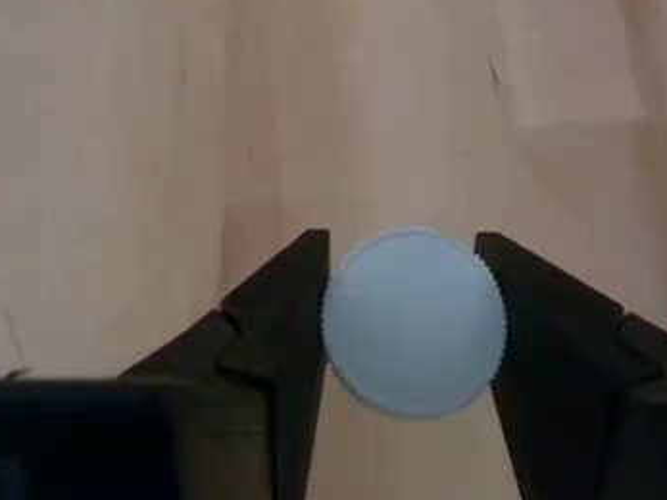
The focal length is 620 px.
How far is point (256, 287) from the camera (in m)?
0.082
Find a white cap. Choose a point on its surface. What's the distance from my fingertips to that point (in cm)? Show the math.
Where the fingertips would meet: at (410, 270), depth ≈ 11.0 cm
White cap: at (414, 310), depth ≈ 8.5 cm
Ahead = object depth − fingertip depth = 8.5 − 11.0 = -2.5 cm
Right of the fingertips ≈ -0.2 cm
Down from the fingertips ≈ 0.1 cm
Total distance = √(ahead² + right² + down²) = √((-2.5)² + (-0.2)² + 0.1²) = 2.5 cm
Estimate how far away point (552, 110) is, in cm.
19.2
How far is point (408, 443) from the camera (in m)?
0.158
